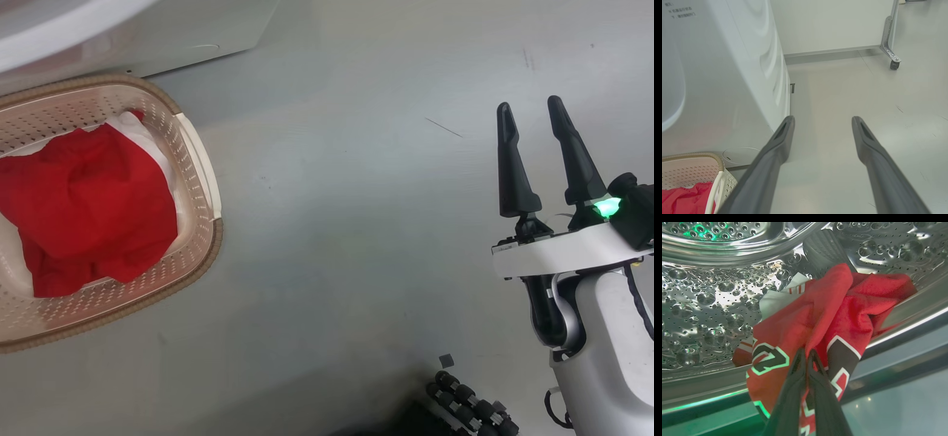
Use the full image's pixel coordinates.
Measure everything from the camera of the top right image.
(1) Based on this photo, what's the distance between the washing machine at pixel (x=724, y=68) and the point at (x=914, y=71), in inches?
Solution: 30.1 in
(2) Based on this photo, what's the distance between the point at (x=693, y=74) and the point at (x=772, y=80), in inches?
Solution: 6.8 in
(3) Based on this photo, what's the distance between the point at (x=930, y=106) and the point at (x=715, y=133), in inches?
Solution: 25.5 in
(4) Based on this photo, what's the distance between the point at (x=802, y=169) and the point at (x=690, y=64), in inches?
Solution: 12.9 in
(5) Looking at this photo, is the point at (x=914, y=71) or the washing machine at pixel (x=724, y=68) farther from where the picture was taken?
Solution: the point at (x=914, y=71)
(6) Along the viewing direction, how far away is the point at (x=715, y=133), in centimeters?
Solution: 29.1 cm
